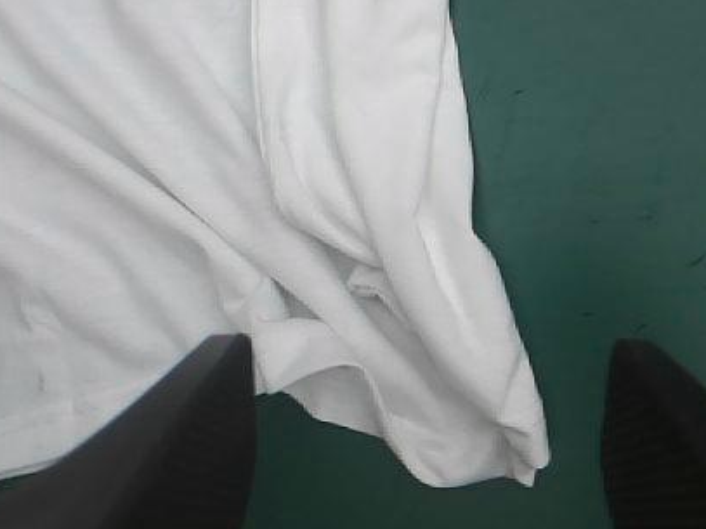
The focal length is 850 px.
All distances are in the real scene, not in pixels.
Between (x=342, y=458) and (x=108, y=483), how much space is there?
264mm

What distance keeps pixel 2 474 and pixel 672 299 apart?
277 mm

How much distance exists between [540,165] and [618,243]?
0.041 meters

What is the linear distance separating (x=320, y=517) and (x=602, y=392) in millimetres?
118

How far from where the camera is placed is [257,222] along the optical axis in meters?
0.340

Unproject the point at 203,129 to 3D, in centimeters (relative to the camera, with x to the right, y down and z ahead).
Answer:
(-6.1, -5.5, 35.0)

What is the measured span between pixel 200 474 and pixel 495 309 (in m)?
0.222

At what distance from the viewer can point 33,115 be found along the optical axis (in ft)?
1.210

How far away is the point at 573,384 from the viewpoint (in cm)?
31.9

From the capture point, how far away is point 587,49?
318 mm

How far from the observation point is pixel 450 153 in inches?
12.68

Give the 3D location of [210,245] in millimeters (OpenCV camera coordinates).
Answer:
(-55, -8, 342)

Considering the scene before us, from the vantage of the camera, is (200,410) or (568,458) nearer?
(200,410)

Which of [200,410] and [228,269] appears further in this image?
[228,269]

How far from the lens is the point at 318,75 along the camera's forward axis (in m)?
0.339

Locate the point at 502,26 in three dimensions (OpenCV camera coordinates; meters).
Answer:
(0.058, -0.093, 0.327)

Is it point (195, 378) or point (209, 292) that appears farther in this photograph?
point (209, 292)

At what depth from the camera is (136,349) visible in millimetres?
362

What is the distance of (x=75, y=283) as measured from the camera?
0.369 meters

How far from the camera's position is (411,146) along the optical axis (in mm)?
320
